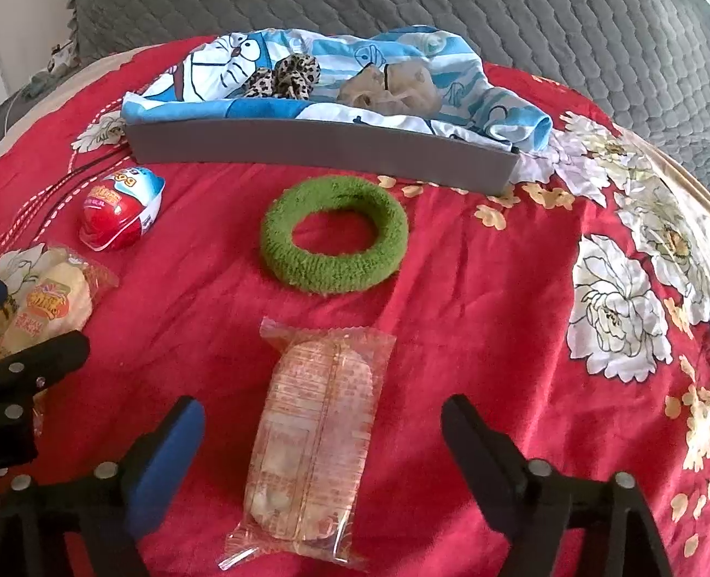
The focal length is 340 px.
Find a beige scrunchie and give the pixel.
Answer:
(393,83)

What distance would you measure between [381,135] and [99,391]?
219 mm

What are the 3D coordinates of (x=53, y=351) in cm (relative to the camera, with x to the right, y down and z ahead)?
(-12.5, 2.5, 9.6)

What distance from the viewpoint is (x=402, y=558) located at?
0.298 feet

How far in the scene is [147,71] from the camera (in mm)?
327

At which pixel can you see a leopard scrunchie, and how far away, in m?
(286,74), 0.263 m

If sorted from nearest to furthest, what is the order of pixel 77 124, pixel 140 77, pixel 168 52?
pixel 77 124
pixel 140 77
pixel 168 52

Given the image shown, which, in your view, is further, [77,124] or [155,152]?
[77,124]

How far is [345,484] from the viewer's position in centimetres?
9.6

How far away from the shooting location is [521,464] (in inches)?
2.68

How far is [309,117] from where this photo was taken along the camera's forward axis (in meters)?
0.197

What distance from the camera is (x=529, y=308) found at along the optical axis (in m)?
0.158

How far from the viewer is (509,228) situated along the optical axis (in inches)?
7.72

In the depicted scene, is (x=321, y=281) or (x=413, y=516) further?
(x=321, y=281)

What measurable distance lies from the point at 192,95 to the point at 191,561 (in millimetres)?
366

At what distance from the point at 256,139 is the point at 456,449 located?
0.216 m

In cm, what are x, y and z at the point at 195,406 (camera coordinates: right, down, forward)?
(-5.0, 3.8, 9.4)

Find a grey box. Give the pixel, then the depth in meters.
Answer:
(321, 145), 0.211 meters

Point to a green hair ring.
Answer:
[334, 242]

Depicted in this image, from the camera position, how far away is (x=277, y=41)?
12.49 inches

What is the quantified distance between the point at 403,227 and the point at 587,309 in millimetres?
118
